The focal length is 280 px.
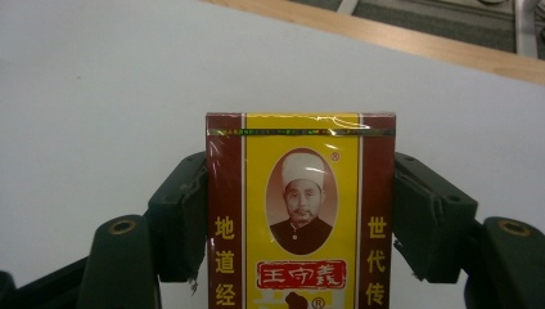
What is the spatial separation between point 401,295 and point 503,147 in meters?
0.13

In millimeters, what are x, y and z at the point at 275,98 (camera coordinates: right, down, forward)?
(3, -43, 217)

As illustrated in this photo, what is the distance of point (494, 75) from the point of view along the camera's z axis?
0.741 ft

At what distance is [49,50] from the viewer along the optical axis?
24.9cm

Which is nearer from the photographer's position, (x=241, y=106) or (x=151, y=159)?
(x=151, y=159)

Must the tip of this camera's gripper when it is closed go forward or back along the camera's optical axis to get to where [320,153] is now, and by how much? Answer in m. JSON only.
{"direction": "back", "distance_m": 0.031}

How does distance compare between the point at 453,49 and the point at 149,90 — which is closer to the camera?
the point at 149,90

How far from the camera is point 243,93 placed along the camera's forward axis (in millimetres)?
220

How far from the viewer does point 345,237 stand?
0.08 metres

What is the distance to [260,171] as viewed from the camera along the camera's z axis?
3.26 inches

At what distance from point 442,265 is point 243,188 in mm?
56

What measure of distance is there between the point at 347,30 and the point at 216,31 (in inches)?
5.16

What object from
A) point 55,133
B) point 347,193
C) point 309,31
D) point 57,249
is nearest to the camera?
point 347,193

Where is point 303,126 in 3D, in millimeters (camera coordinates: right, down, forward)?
(9, -8, 81)

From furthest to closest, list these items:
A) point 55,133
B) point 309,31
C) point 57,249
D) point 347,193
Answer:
point 309,31
point 55,133
point 57,249
point 347,193

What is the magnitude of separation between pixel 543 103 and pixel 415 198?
8.75 inches

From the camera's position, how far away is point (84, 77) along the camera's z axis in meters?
0.23

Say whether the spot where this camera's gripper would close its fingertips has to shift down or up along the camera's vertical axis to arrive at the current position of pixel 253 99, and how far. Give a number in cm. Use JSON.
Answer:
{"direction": "up", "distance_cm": 4.9}

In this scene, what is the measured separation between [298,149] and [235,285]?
4.6 cm

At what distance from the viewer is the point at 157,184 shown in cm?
18.2

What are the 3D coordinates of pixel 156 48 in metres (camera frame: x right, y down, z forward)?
(-0.103, -0.094, 0.249)

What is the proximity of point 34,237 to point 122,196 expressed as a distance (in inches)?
2.12

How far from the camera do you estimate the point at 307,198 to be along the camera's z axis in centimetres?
8.3

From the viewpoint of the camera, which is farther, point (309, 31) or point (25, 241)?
point (309, 31)

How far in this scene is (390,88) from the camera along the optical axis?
220 millimetres

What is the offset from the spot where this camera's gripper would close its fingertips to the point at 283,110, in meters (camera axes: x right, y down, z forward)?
(0.000, -0.040, 0.099)

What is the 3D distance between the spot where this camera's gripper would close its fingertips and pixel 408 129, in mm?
129
